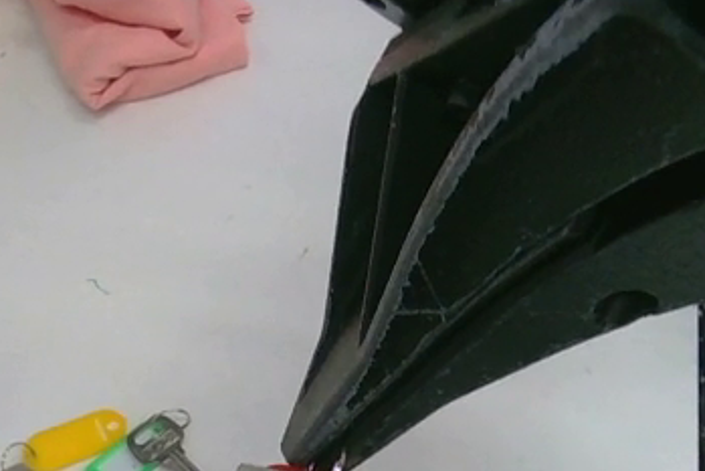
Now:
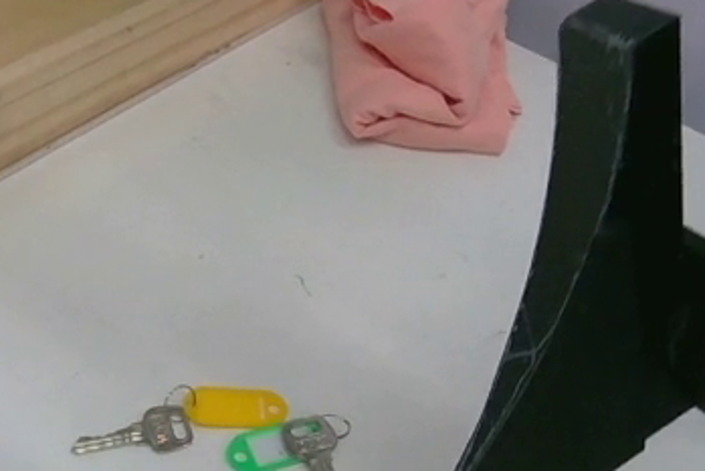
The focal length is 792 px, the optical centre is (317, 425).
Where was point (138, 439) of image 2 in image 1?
out of view
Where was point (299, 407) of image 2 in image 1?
[136, 413]
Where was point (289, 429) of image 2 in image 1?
[133, 439]
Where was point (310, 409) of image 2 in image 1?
[146, 411]
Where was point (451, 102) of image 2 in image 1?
[173, 34]
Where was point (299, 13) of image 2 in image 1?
out of view
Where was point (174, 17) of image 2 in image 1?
out of view
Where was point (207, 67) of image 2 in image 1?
out of view
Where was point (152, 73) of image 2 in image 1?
out of view
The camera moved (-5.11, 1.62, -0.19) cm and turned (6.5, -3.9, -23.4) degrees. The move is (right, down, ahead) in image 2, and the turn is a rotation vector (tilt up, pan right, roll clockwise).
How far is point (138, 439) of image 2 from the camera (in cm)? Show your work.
Same point in image 1: out of view, so can't triangulate
Estimated depth ~ 35.1 cm
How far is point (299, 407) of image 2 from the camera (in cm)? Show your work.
Same point in image 1: (136, 413)
Lens distortion: small
Corrected for the turn = (136, 413) rotated by (-6.5, 3.9, 23.4) degrees = (192, 441)
Shift in x = 192 - 299 = -107 px
Pixels from centre = 192 - 317 = -125 px
Depth = (focal length * move right - pixels from centre * move ahead) / shift = (792 * (-5.11) - (-125) * (-0.19)) / (-107) = (-4047.12 - 23.75) / (-107) = -4070.87 / (-107) = 38.0 cm
